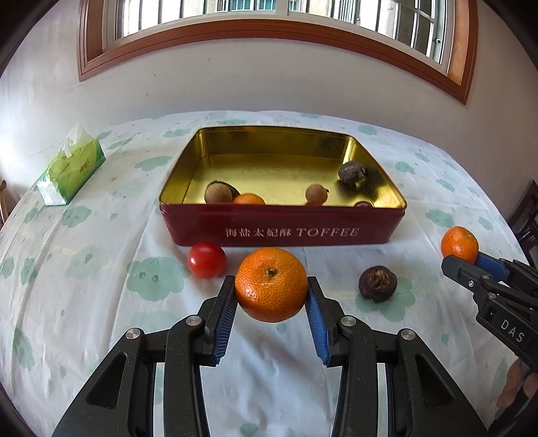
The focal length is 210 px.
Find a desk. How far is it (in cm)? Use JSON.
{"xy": [101, 303], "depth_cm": 13.3}
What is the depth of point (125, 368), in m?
0.044
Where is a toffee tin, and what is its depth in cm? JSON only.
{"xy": [282, 228], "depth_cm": 17.5}
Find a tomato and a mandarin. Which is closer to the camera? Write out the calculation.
Tomato: at (206, 259), depth ~ 15.2 cm
Mandarin: at (271, 284), depth ~ 9.7 cm
Compare the depths: 9.7 < 15.2
Answer: mandarin
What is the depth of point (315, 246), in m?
0.196
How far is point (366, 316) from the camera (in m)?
0.149
